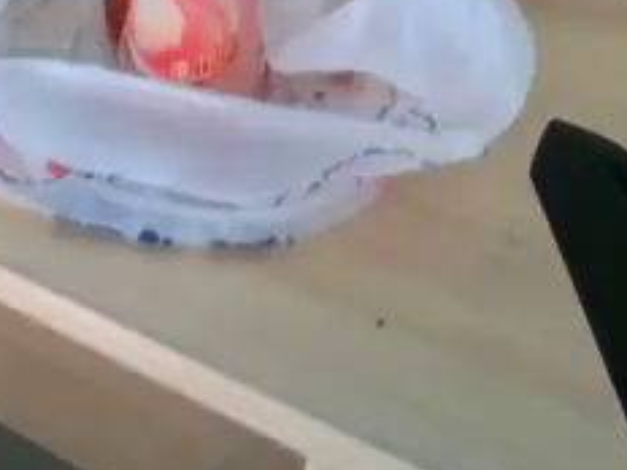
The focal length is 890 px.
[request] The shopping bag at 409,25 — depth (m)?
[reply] Around 0.370 m
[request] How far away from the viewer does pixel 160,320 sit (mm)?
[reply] Around 322 mm
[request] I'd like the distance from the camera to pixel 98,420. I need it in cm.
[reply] Around 120.7 cm
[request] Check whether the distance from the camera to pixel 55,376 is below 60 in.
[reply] Yes
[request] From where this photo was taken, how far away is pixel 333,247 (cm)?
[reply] Around 36.5 cm
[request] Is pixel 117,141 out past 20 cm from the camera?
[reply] Yes
